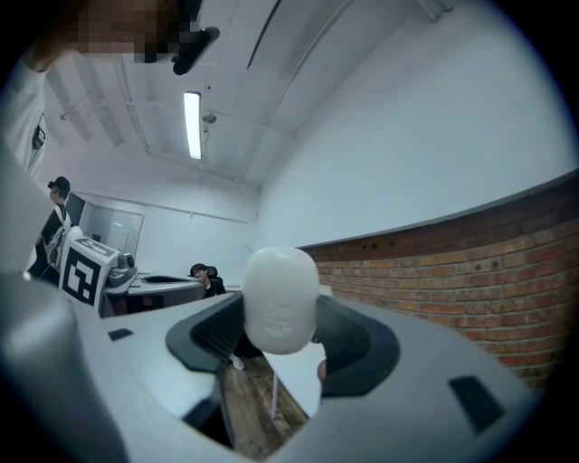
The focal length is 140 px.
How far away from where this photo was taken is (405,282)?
0.572 m

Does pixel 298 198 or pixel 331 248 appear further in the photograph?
pixel 298 198

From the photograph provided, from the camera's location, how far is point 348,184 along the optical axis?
886 mm

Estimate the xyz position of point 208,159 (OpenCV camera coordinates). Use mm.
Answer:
(-1539, -1452, 2396)

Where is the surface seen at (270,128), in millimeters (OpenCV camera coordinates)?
(-186, -1443, 1667)

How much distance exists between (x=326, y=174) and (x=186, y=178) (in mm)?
2889

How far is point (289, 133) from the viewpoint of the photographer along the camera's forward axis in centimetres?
178.7

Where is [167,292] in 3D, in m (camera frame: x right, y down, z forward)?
(-0.145, 0.077, 0.131)

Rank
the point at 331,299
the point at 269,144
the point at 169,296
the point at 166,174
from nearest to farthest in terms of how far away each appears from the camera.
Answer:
the point at 331,299 < the point at 169,296 < the point at 269,144 < the point at 166,174

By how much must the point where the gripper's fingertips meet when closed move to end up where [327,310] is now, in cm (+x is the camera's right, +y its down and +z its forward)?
(3.3, -0.4, -3.2)

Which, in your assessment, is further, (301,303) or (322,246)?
(322,246)

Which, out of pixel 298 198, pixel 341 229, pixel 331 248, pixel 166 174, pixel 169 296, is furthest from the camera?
pixel 166 174

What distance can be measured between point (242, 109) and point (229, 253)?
2.493 m

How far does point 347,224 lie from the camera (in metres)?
0.859

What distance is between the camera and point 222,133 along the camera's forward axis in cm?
183.5

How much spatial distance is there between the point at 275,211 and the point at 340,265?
1364mm

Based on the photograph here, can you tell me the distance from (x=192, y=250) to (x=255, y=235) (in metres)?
1.325

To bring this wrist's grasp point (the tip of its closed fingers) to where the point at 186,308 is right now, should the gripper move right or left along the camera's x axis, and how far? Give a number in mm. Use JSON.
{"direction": "left", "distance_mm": 42}

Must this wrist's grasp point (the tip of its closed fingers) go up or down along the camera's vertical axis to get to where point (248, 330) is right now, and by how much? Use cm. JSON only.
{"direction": "down", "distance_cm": 2.0}

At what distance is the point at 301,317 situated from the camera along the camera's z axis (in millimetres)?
82

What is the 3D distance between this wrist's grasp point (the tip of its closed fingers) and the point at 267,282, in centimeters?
3.1

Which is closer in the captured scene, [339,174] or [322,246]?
[339,174]

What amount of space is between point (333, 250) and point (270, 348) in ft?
3.700

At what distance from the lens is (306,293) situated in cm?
8.5

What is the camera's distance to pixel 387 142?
621 mm

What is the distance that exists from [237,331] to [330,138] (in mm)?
1482

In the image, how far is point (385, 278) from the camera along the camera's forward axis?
26.89 inches
